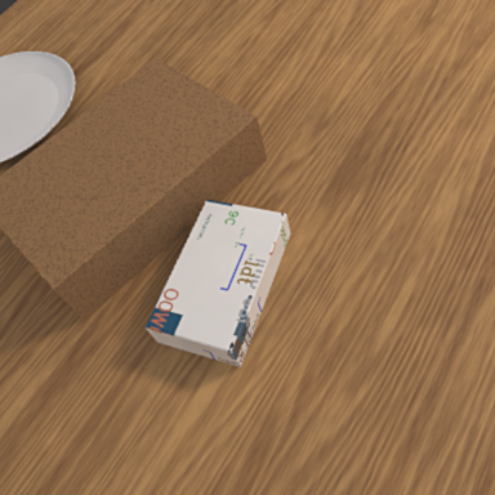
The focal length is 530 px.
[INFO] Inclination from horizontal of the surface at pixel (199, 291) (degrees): 0 degrees
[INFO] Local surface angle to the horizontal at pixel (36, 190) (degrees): 0 degrees
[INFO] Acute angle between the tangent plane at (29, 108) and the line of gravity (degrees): 90 degrees
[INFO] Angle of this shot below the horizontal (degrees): 56 degrees
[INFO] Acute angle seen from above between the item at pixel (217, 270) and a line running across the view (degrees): 70 degrees
